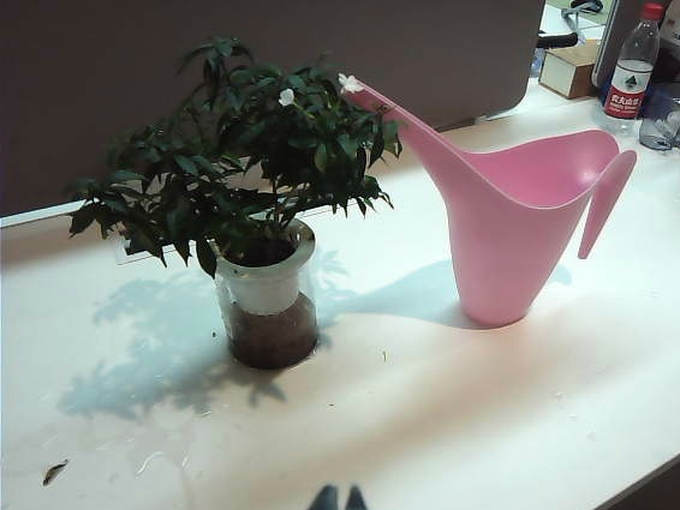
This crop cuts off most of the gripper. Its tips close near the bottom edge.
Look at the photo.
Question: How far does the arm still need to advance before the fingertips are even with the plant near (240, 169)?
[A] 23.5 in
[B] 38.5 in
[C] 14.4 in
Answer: [C] 14.4 in

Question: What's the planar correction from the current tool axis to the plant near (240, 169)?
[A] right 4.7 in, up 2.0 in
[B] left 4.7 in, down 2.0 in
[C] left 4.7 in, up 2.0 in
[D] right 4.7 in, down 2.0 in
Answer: [B] left 4.7 in, down 2.0 in

